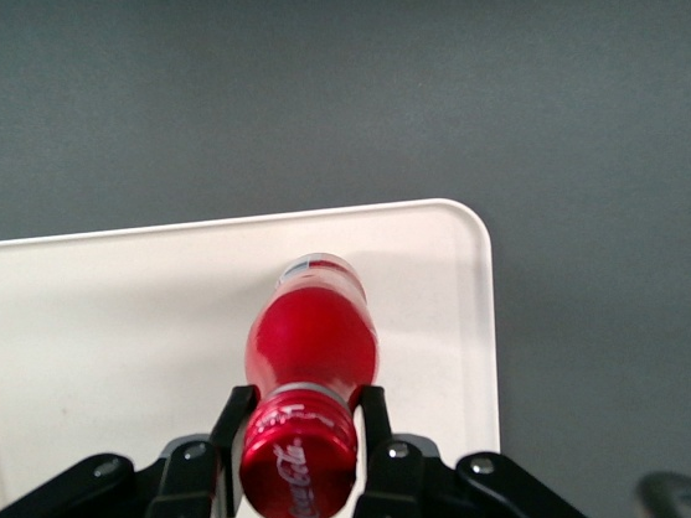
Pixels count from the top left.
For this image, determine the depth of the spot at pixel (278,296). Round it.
Roughly 19cm.
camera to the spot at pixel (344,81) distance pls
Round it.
Roughly 30cm.
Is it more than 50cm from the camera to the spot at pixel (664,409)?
No.
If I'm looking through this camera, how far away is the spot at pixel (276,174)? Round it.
Roughly 31cm.
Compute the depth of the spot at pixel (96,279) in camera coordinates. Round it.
Roughly 32cm.
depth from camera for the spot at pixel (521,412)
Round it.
Roughly 34cm.
